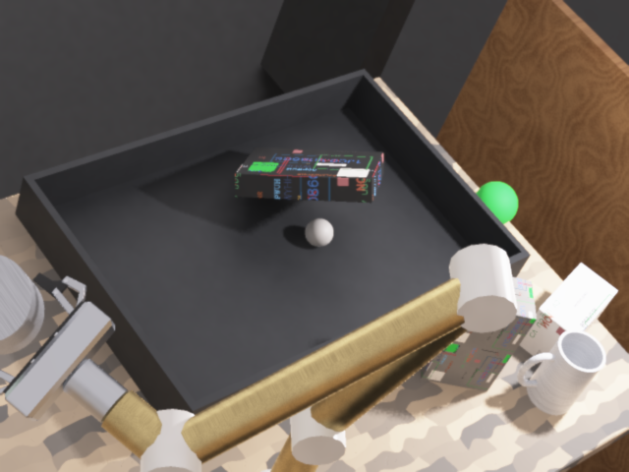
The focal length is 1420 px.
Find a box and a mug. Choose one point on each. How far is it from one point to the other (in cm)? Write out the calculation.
Box: pixel (568, 310), depth ≈ 196.6 cm
Mug: pixel (563, 372), depth ≈ 188.2 cm
Difference in the image plane ≈ 8.1 cm
Depth difference = 196.6 - 188.2 = 8.4 cm
Straight-line distance = √(difference in the image plane² + depth difference²) = √(8.1² + 8.4²) = 11.7 cm
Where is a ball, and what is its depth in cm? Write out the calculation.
Position in the image: (318, 232)
Opposite edges: (309, 222), (328, 241)
Apparent size = √((328 - 309)² + (241 - 222)²) = 27 px
Real size ≈ 3.7 cm
Depth = focal length · real size / apparent size = 1420 · 3.7 / 27 = 194.6 cm
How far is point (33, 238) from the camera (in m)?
1.866
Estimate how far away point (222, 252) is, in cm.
195.0
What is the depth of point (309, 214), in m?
2.046
